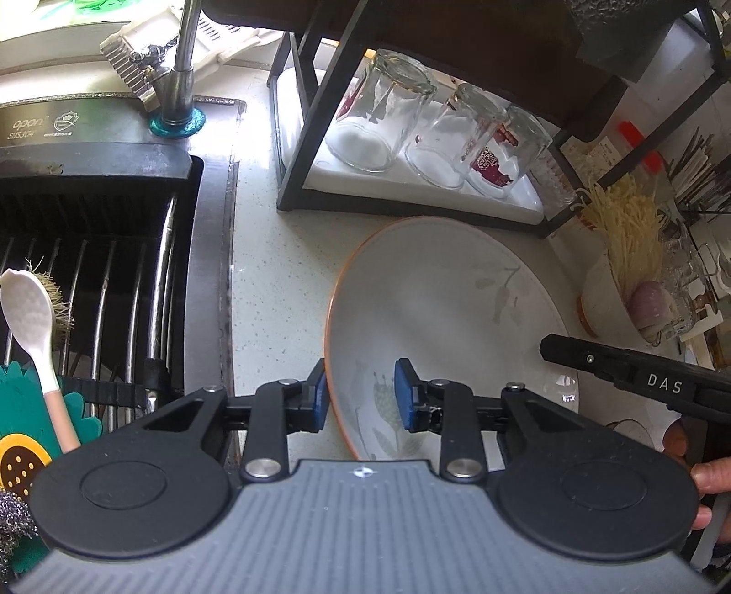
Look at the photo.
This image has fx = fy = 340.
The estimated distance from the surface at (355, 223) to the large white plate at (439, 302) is 8.0 cm.
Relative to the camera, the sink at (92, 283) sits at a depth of 20.8 cm.
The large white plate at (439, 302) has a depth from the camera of 20.5 cm.
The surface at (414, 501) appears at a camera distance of 5.1 cm.
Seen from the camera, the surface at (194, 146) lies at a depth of 21.0 cm.
